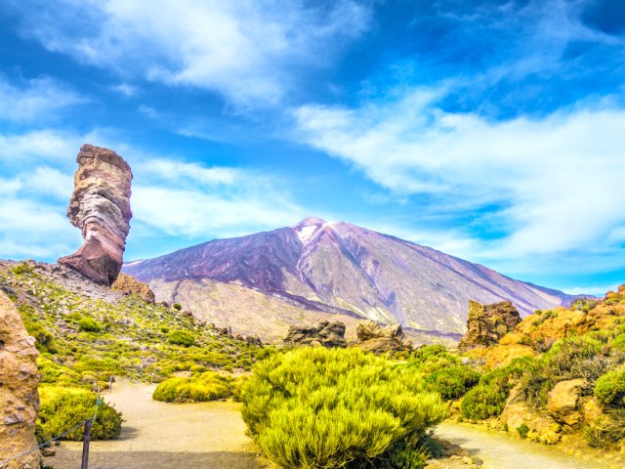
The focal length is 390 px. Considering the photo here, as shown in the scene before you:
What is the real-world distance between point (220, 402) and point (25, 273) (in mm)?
44445

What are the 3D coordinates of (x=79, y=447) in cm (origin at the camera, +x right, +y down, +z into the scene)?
(-606, 553, 1012)

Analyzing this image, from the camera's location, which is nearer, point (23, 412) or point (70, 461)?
point (23, 412)

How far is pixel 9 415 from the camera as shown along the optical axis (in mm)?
5277

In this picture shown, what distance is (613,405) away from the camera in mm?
9297

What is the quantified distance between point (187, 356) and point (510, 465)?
33307 millimetres

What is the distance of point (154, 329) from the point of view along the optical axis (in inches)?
1820

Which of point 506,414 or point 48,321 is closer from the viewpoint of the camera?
point 506,414

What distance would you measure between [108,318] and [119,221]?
976 inches

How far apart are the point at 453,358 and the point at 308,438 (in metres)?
20.1

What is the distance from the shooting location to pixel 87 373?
25109mm

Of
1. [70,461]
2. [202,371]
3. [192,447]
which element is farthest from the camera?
[202,371]

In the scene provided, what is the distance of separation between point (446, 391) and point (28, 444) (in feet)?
46.5

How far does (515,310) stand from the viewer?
138 feet

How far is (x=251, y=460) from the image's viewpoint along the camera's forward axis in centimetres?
953

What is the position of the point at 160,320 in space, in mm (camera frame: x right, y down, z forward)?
(-20067, 11421, 51375)

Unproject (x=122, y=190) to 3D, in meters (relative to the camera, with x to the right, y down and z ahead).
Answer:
(-32.79, -7.67, 67.12)

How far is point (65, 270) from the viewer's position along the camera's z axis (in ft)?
183

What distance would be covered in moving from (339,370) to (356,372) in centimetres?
64

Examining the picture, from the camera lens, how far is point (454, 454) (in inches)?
364

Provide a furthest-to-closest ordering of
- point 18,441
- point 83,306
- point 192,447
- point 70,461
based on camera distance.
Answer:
point 83,306, point 192,447, point 70,461, point 18,441

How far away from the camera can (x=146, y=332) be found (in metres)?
44.4
